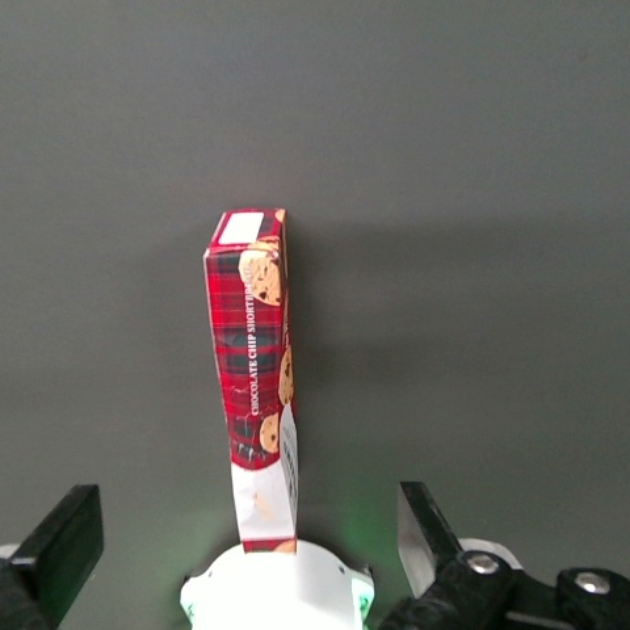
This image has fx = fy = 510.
Operator: fingertips to the box at pixel <255, 381> under 30 centimetres? Write 1 for yes and 0 for no.
Robot: 1
